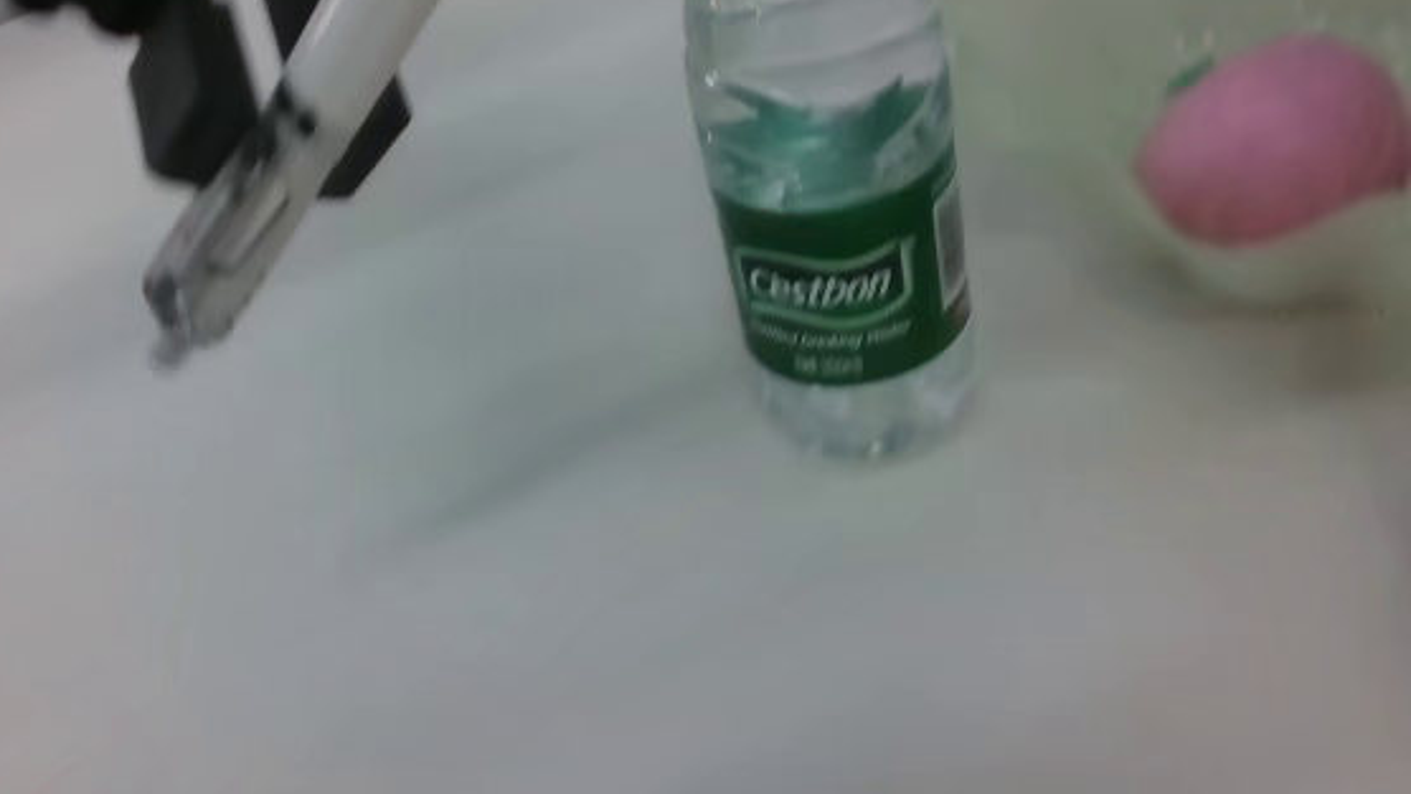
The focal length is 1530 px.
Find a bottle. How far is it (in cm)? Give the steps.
Position in the image: (820, 105)
Edges: (696, 118), (949, 95)
Size in pixels = √((949 - 696)² + (118 - 95)²) = 254 px
Physical size ≈ 5.7 cm
Distance = focal length · physical size / size in pixels = 1530 · 5.7 / 254 = 34.3 cm
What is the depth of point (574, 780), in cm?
34.6
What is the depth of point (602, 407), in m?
0.445
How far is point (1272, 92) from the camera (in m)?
0.385
